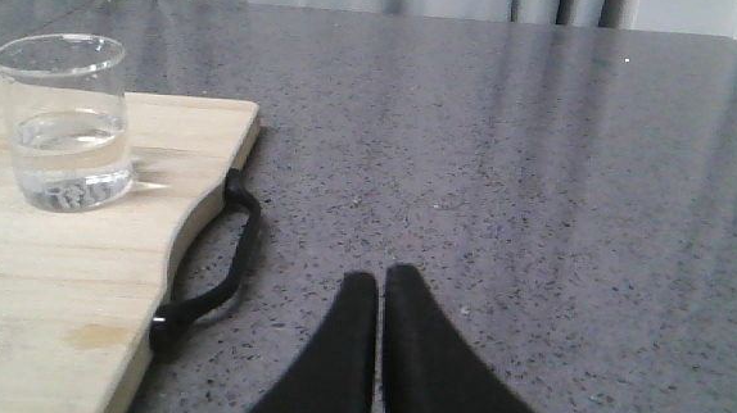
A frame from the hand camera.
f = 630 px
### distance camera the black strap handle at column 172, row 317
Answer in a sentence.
Seen from the camera, the black strap handle at column 172, row 317 lies at a depth of 8.3 inches.

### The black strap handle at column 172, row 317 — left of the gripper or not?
Yes

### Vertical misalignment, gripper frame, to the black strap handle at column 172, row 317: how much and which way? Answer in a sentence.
In the wrist camera image, the vertical offset of the black strap handle at column 172, row 317 from the gripper's pointing line is 2.3 inches down.

